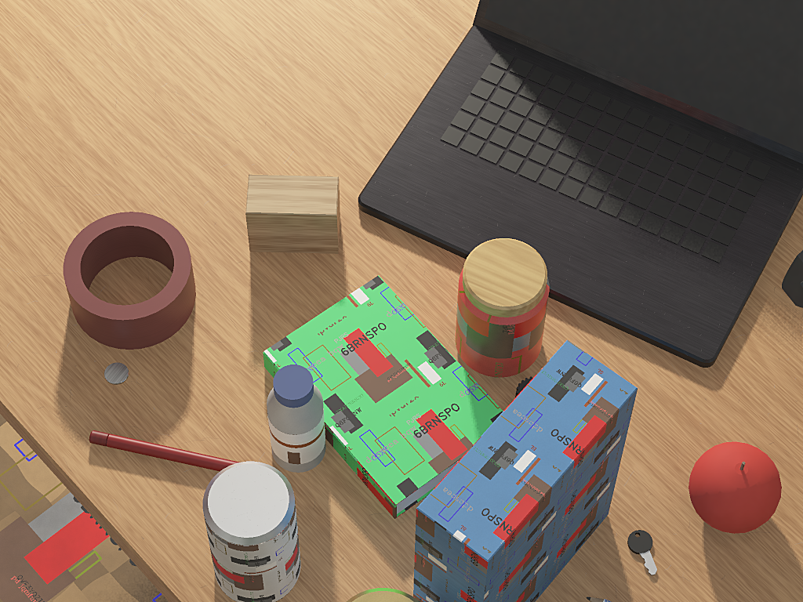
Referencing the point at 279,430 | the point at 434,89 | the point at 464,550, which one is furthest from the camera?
the point at 434,89

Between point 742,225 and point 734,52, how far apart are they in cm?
14.9

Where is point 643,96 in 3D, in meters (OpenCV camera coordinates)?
(0.213, -0.180, 1.722)

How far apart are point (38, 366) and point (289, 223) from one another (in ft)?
0.773

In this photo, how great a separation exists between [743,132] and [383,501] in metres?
0.467

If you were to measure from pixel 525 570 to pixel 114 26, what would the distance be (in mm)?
677

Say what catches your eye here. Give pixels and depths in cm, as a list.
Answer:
- block [293,213]: 159.9 cm
- key [643,549]: 151.0 cm

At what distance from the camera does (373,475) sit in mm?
1516

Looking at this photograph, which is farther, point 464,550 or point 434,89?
point 434,89

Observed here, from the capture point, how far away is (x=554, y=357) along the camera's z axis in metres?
1.360

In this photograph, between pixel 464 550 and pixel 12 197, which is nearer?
pixel 464 550

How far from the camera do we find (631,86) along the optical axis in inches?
67.84

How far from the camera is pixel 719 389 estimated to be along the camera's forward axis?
5.204 feet

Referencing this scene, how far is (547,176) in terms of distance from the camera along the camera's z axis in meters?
1.676

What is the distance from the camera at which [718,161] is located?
1.686 metres

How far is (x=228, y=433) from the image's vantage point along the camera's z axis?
5.124 feet

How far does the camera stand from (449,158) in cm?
168.6

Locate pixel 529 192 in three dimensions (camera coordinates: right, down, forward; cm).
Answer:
(10.9, -9.3, 166.9)
